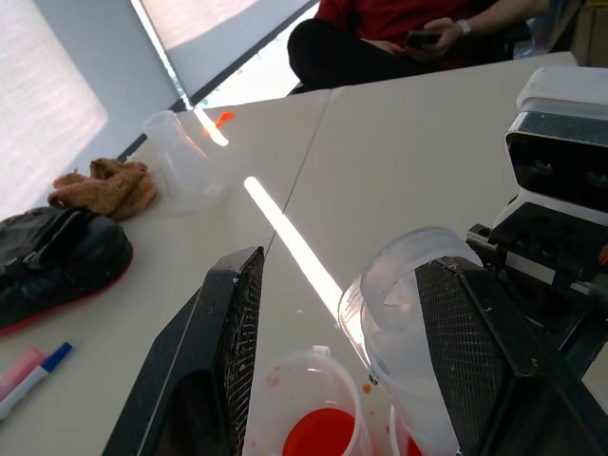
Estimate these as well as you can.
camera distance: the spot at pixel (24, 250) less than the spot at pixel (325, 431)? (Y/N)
N
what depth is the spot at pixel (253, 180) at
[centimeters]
56.3
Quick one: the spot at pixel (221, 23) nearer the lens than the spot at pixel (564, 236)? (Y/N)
N
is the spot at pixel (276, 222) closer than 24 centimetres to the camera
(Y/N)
N
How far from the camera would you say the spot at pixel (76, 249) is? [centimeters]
45.4
